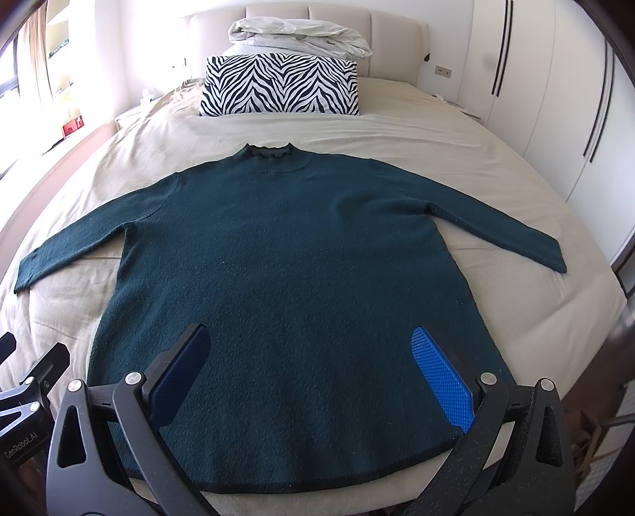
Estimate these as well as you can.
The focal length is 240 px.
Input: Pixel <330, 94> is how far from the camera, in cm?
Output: Approx. 74.8cm
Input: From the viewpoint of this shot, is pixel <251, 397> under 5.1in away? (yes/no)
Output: No
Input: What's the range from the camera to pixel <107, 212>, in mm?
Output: Approx. 358mm
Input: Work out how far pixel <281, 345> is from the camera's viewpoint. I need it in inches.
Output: Approx. 9.3in
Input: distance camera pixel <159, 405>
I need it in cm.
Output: Approx. 5.7cm
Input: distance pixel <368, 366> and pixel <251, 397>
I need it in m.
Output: Approx. 0.119m
